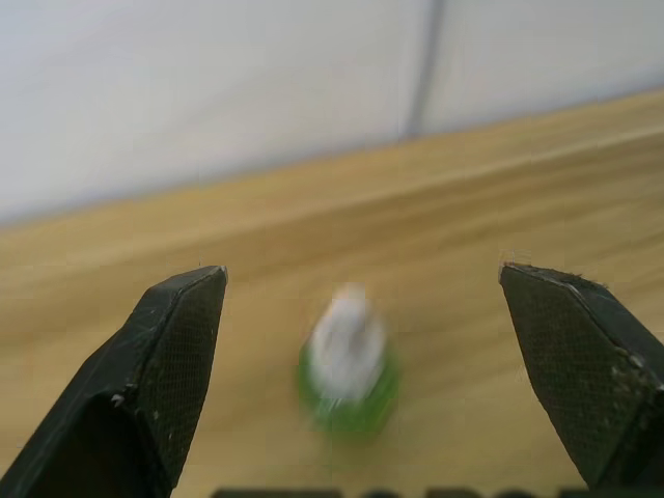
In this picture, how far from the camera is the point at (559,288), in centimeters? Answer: Approx. 7.8cm.
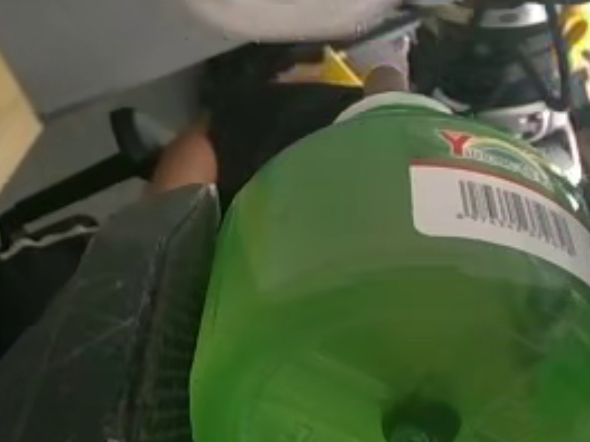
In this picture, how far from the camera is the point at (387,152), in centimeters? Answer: Approx. 8.6cm.
